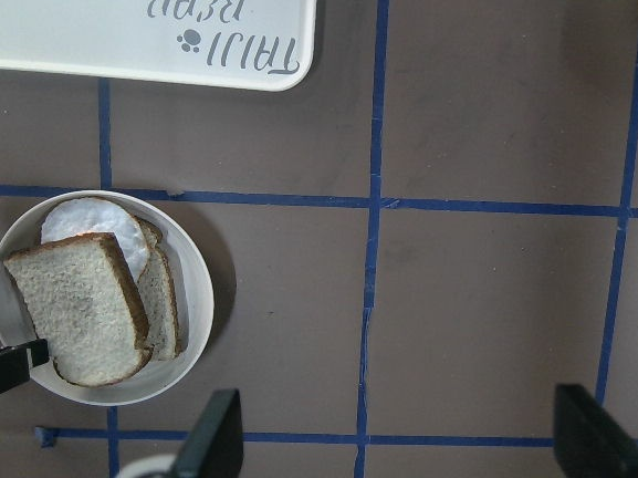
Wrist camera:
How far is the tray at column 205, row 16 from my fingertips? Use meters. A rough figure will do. 0.39
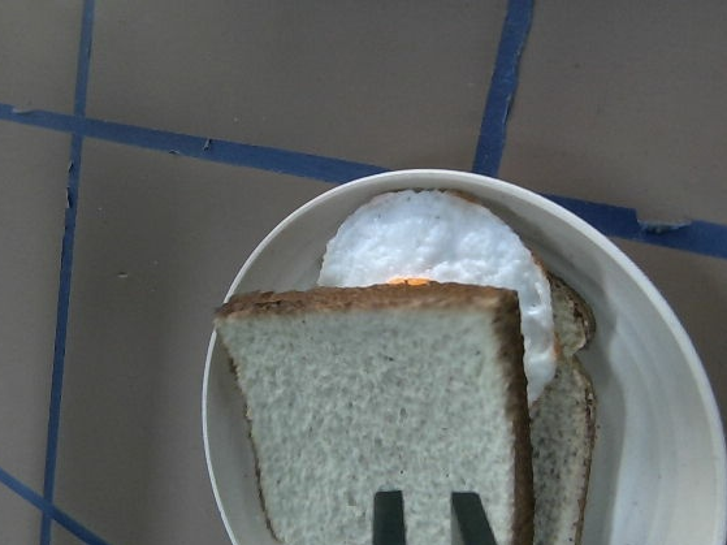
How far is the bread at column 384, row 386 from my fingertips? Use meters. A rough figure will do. 0.05
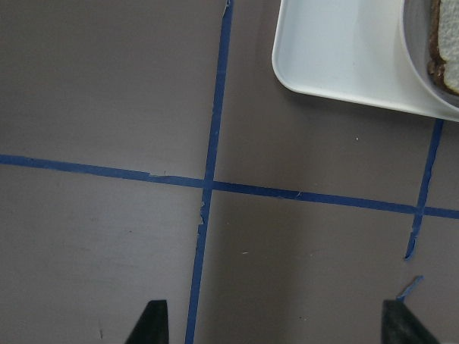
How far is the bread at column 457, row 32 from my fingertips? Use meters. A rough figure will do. 0.32
